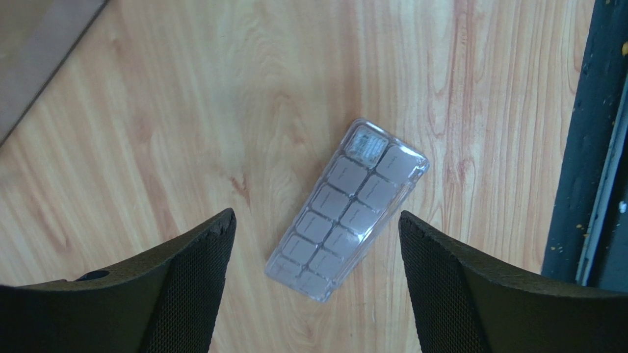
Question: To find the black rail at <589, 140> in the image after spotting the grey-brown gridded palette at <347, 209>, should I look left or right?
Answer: right

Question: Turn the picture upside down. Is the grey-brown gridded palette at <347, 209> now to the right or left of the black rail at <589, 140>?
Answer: right

